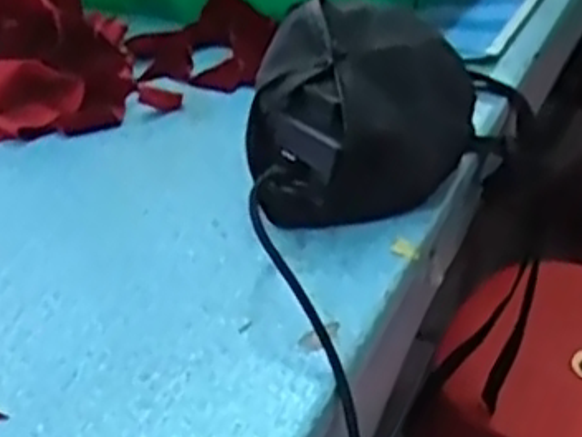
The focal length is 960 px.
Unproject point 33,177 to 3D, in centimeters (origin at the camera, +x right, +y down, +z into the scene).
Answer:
(-17.5, -2.8, 66.4)

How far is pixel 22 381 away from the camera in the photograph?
483 mm

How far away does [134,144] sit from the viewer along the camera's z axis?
27.29 inches

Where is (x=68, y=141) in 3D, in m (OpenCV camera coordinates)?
(-0.159, -0.055, 0.696)

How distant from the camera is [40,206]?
2.073 ft

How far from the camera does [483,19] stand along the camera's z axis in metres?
0.900

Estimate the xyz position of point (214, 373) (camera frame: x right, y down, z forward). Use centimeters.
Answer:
(-3.9, 7.8, 48.4)

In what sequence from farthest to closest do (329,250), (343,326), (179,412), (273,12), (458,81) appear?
(273,12)
(458,81)
(329,250)
(343,326)
(179,412)

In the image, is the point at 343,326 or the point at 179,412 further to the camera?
the point at 343,326

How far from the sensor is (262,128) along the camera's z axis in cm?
60.6

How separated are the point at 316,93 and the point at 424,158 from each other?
0.082 m

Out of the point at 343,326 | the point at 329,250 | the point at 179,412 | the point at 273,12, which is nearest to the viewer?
the point at 179,412

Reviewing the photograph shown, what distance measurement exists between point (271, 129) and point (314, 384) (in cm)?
19.1

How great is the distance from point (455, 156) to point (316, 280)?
6.31 inches

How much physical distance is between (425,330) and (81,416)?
996mm

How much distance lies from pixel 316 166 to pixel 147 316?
140mm

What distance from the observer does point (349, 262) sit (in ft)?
1.862

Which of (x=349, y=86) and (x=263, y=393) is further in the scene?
(x=349, y=86)

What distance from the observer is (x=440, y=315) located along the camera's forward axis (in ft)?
4.607

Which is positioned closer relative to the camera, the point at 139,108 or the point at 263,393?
the point at 263,393

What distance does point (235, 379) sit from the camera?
479mm

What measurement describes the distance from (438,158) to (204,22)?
32.0cm

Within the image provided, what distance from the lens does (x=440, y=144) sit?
2.106 ft
